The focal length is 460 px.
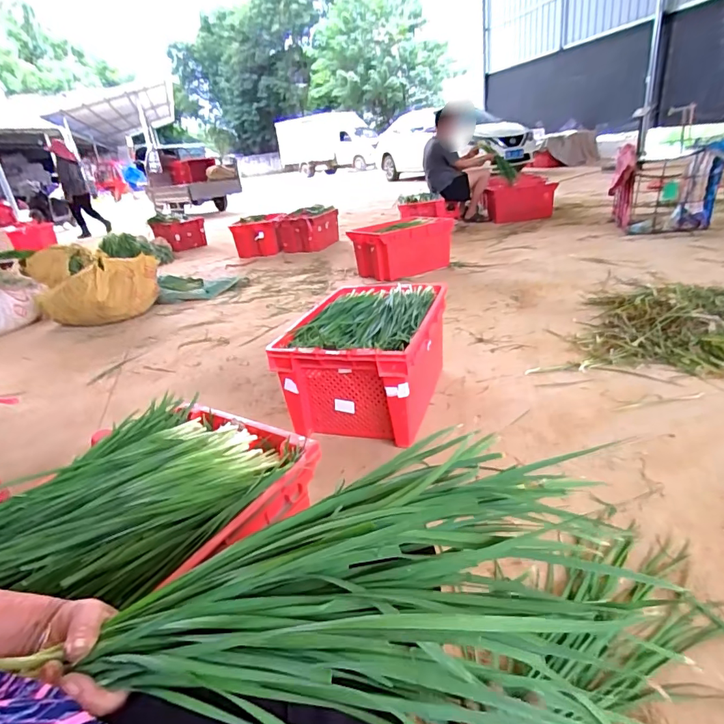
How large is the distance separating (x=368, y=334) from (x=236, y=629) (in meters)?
1.060

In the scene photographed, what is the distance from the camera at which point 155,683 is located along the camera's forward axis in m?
0.343

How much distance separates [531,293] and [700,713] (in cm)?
217.8

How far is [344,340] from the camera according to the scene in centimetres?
134.8

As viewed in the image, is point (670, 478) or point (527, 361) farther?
point (527, 361)

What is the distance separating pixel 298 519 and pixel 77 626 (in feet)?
0.620

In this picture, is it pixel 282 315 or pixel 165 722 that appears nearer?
pixel 165 722

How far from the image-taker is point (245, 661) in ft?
1.085

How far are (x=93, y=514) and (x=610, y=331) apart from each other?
6.187ft

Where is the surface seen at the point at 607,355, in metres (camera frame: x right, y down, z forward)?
(0.912, -0.025, 1.727)

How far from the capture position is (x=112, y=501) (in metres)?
0.699

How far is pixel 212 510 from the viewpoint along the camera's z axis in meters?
0.698

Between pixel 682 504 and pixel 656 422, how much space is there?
34.7cm

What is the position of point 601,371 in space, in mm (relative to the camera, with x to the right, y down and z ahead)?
(838, 33, 1625)

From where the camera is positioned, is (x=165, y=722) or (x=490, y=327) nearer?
(x=165, y=722)

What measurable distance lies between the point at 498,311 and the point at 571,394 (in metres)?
0.917

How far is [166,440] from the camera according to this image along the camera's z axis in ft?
2.929

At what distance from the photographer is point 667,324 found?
1.744m

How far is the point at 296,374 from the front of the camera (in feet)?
4.455

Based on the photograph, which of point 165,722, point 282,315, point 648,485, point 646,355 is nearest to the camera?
point 165,722

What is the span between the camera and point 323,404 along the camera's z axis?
1402 millimetres

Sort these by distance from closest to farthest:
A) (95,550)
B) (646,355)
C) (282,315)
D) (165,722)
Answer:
(165,722)
(95,550)
(646,355)
(282,315)

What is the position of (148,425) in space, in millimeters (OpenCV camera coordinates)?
(-444, 132, 963)
